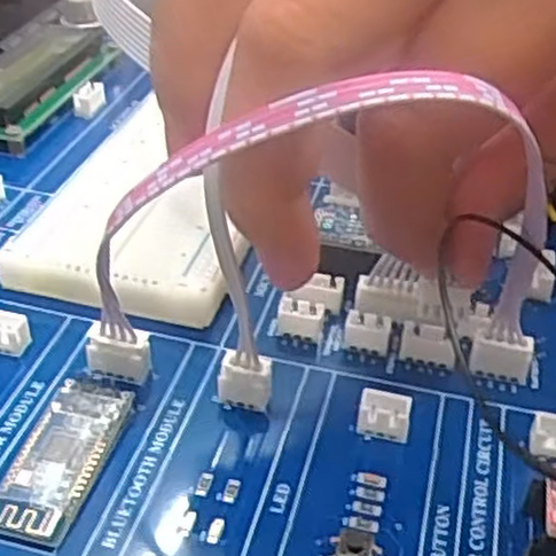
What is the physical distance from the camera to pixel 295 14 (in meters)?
0.125

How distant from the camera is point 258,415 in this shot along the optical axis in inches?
6.99

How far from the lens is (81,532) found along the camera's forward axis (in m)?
0.153

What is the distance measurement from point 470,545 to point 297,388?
51 mm

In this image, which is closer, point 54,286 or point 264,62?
point 264,62

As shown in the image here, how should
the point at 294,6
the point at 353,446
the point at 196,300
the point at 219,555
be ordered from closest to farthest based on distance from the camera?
the point at 294,6, the point at 219,555, the point at 353,446, the point at 196,300

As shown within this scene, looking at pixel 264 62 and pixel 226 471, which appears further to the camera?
pixel 226 471

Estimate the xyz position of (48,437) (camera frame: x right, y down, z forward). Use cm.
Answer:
(-4.5, 3.2, 16.5)

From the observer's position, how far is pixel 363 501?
16.1cm

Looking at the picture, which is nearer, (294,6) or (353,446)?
(294,6)

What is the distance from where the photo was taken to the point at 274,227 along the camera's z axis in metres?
0.144

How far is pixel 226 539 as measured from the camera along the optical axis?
0.153 meters

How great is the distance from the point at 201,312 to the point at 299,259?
2.09 inches

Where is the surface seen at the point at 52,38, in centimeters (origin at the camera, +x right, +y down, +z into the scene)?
(-8.4, -8.9, 30.8)

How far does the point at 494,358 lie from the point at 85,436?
0.297 feet

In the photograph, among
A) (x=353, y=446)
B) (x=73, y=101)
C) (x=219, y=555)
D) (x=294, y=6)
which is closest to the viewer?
(x=294, y=6)

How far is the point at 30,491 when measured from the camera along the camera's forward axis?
0.511 feet

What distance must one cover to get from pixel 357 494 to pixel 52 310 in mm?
87

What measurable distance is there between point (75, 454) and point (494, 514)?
82 mm

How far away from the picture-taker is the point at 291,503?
0.160 meters

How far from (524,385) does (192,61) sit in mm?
104

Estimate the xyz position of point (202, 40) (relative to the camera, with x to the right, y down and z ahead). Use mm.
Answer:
(-13, -40, 141)

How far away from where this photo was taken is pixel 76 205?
0.221 m
